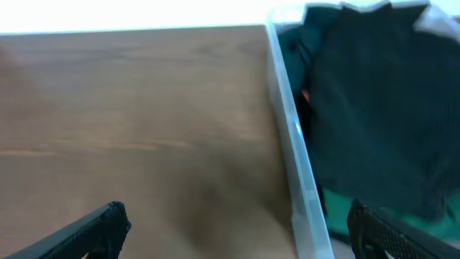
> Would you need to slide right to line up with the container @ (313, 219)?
yes
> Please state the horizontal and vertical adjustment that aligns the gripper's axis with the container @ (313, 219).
right 0.06 metres, then down 0.06 metres
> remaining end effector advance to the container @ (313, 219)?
0.05 metres
